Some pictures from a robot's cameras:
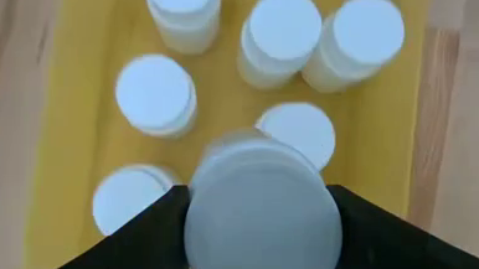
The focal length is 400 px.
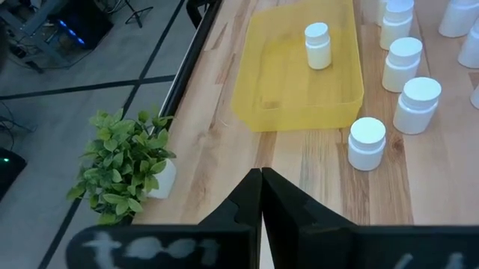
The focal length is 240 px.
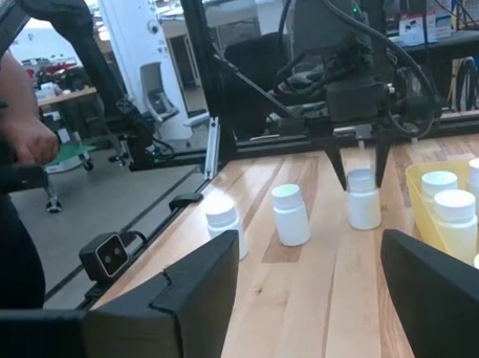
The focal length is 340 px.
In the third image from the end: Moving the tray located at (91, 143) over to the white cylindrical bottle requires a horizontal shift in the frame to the right.
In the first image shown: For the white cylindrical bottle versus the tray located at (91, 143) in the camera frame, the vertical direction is up.
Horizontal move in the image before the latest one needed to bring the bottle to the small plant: left.
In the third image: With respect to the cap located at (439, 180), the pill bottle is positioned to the left in the frame.
